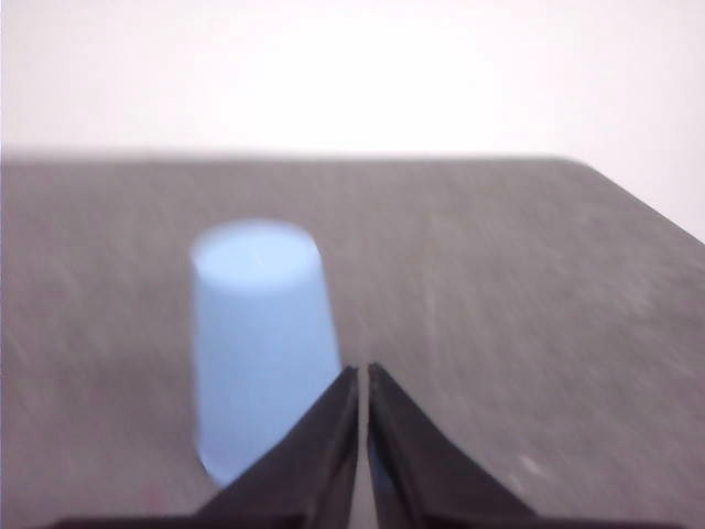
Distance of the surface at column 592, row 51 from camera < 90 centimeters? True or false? True.
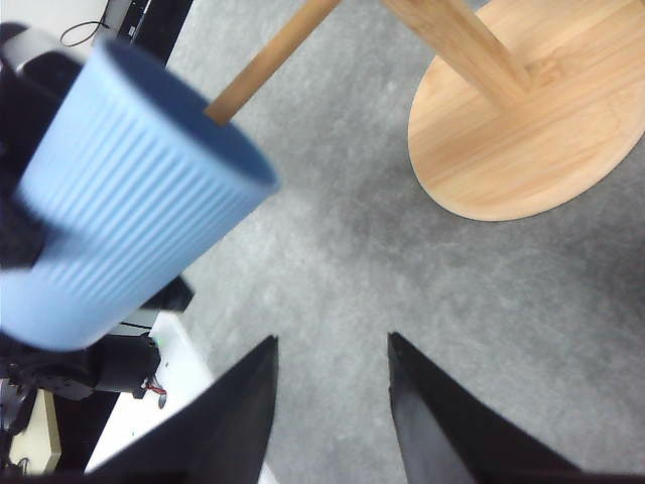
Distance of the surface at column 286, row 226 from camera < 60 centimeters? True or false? True.
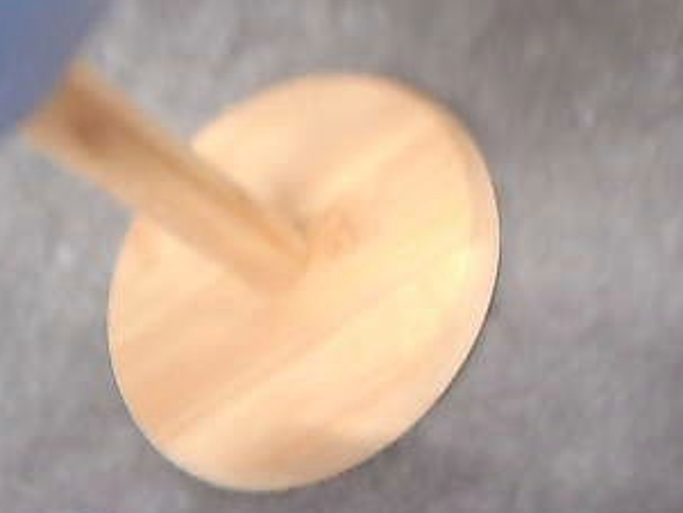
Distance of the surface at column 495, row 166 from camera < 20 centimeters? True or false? False.
